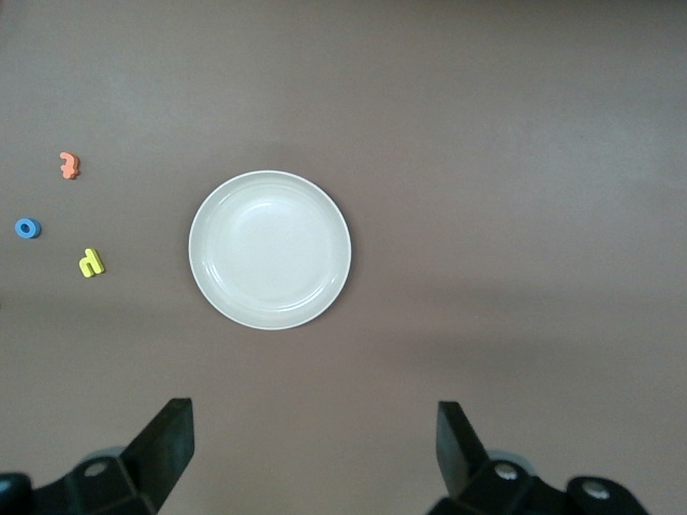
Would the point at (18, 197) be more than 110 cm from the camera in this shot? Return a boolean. False
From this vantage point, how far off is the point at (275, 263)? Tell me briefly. Looks like 53.2 cm.
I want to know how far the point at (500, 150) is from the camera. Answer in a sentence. I'd estimate 51.9 cm.
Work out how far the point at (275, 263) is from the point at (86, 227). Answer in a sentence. I'd say 24.4 cm.
